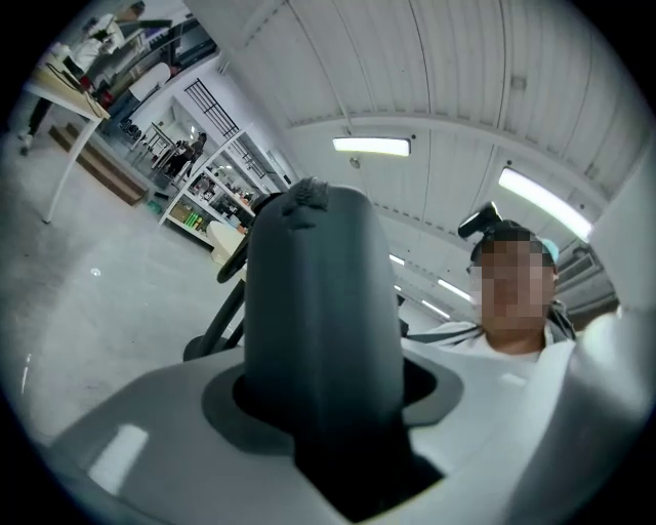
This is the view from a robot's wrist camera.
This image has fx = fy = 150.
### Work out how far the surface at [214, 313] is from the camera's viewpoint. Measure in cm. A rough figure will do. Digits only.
112

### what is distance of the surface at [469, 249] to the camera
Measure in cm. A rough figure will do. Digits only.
199

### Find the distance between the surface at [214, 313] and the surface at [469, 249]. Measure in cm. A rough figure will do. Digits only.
341

